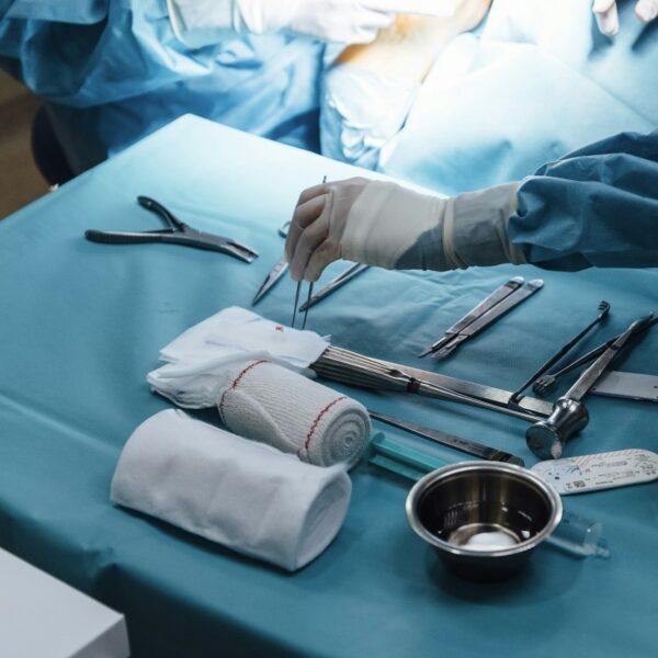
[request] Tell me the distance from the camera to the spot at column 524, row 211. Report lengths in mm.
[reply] 1116 millimetres.
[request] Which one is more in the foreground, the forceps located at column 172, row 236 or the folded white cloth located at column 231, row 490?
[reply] The folded white cloth.
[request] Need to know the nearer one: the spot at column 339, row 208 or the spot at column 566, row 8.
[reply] The spot at column 339, row 208.
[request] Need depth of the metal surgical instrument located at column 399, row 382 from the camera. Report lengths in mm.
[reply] 1117 millimetres.
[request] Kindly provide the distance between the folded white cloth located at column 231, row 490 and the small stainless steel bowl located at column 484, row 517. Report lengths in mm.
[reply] 162 millimetres.
